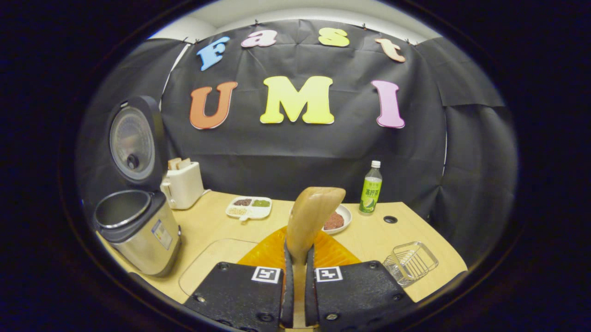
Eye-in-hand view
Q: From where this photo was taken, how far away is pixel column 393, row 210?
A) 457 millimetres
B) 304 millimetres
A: A
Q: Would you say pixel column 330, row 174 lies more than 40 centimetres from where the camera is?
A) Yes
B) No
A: A
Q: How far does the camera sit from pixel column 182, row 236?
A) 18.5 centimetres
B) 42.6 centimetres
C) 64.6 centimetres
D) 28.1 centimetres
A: D
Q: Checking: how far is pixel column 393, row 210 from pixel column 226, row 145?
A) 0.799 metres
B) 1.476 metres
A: A
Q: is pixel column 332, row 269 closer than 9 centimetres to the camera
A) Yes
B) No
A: A
